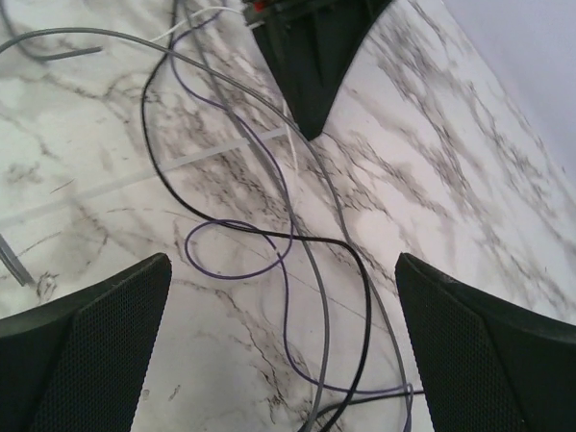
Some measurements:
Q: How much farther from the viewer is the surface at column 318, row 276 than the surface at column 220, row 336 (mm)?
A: 47 millimetres.
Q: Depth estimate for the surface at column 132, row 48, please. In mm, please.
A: 260 millimetres.
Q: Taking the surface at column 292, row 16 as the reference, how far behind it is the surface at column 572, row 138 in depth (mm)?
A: 316 millimetres.
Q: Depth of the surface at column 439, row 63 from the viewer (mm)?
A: 457 millimetres.
